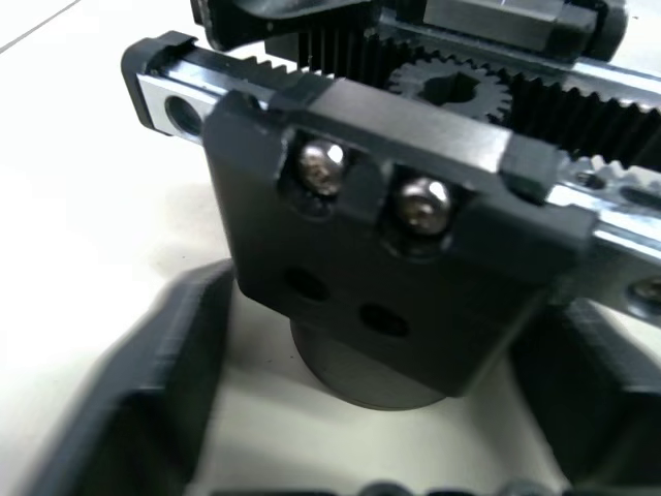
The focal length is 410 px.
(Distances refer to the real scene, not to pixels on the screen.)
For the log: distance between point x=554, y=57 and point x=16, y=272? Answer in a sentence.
That's roughly 13.2cm.
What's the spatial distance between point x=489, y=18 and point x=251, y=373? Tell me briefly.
About 8.3cm apart.
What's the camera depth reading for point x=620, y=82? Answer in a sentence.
It's 6.1cm away.
